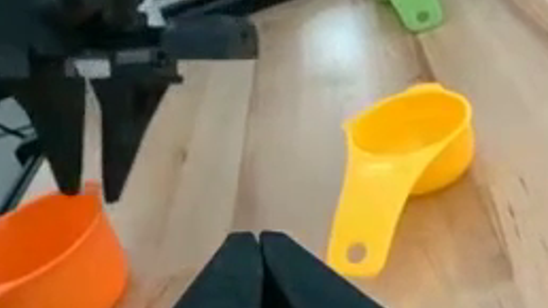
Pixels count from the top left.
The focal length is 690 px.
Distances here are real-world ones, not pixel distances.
Kindly provide the distance between the spot at pixel (504, 154) and the spot at pixel (117, 88). Approx. 20.8 cm
Please tell me the depth of the spot at pixel (28, 270) as seen from the camera. Approx. 38.3 cm
Is the spot at pixel (459, 292) at a shallower depth than the spot at pixel (489, 26)? Yes or no? Yes
Does the spot at pixel (71, 292) or the spot at pixel (234, 130) sit farther from the camera? The spot at pixel (234, 130)
How far does the spot at pixel (117, 88) lie from the point of view of this shot? Approx. 34.3 cm
How far would I have to move to get from the spot at pixel (71, 292) to the spot at pixel (234, 130) in a straight line? Approx. 20.5 cm
